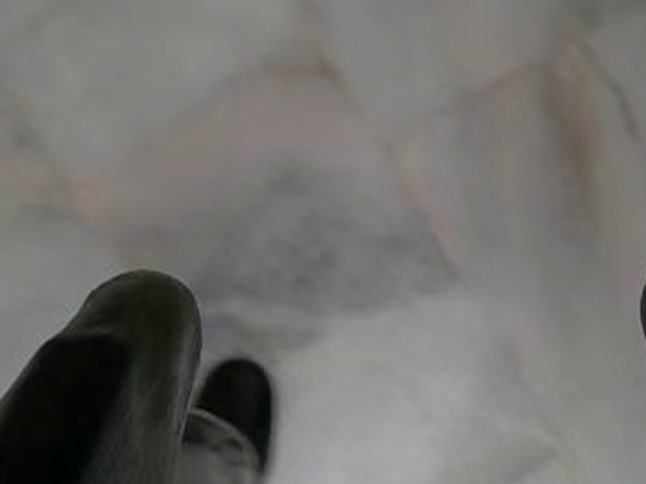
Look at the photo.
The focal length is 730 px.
Input: What's the camera depth reading for pixel <60, 251>?
[a] 61.4 centimeters [b] 42.3 centimeters
Output: [a]
Input: How far into the scene is pixel <576, 472>, counting from the camera?
[a] 62.6 centimeters [b] 44.3 centimeters
Output: [a]
Input: What's the camera's distance to pixel <56, 135>?
[a] 61.3 centimeters [b] 34.3 centimeters [c] 109.3 centimeters [d] 195.2 centimeters
Output: [a]
Input: Can you tell how far pixel <128, 196> is from the camera?
[a] 33.9 centimeters [b] 61.5 centimeters
Output: [b]
Input: Checking: how far is pixel <56, 135> from pixel <128, 196>?
[a] 13.6 centimeters [b] 4.6 centimeters [c] 7.9 centimeters
Output: [c]
Input: Please tell me the depth of pixel <401, 289> as seen from the camera.
[a] 20.2 centimeters [b] 11.5 centimeters [c] 62.3 centimeters [d] 35.5 centimeters
Output: [c]
Input: Quick check: how far is pixel <469, 355> from pixel <576, 472>?
[a] 6.7 centimeters [b] 3.2 centimeters [c] 14.0 centimeters [d] 29.1 centimeters
Output: [c]
Input: What's the range from the camera to pixel <618, 276>?
[a] 126.1 centimeters [b] 62.9 centimeters
Output: [b]
